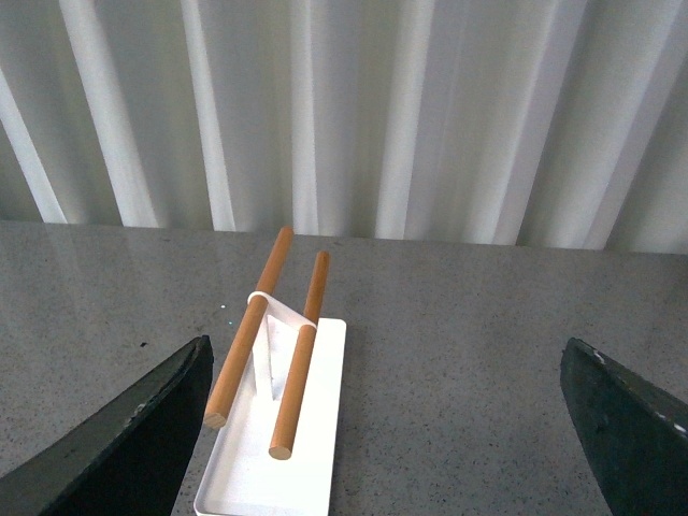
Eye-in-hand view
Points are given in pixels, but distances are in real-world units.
distance pixel 368,223 to pixel 298,112: 0.224 metres
dist pixel 644,45 to pixel 550,116: 0.133 metres
closer to viewer pixel 550,116 vs pixel 356,442: pixel 356,442
camera depth of pixel 644,45: 0.558 metres
further back: pixel 368,223 or pixel 298,112: pixel 368,223
pixel 606,119 depth estimate: 0.617 metres
dist pixel 301,454 to pixel 356,442: 0.052 metres
measured depth of pixel 301,454: 0.380 metres
